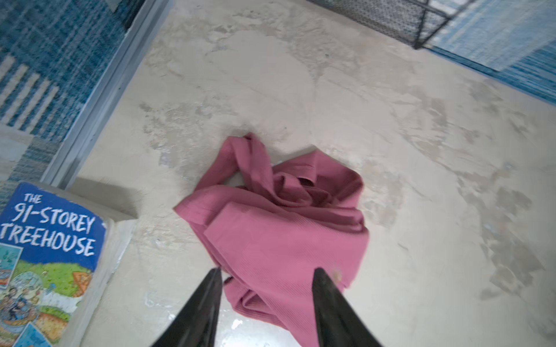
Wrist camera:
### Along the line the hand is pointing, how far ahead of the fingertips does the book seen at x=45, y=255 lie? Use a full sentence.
Looking down the gripper's axis, the fingertips are behind the book seen at x=45, y=255 by 8.6 cm.

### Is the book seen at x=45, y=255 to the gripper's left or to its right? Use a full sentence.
The book seen at x=45, y=255 is positioned to the gripper's left.

